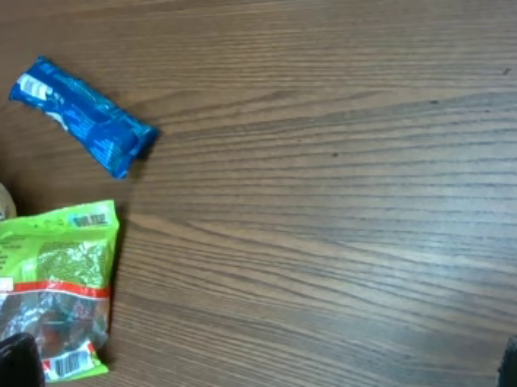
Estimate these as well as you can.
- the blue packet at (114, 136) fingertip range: 37.0 centimeters
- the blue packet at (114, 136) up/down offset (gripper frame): down 6.6 centimeters
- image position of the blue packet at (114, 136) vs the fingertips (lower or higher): higher
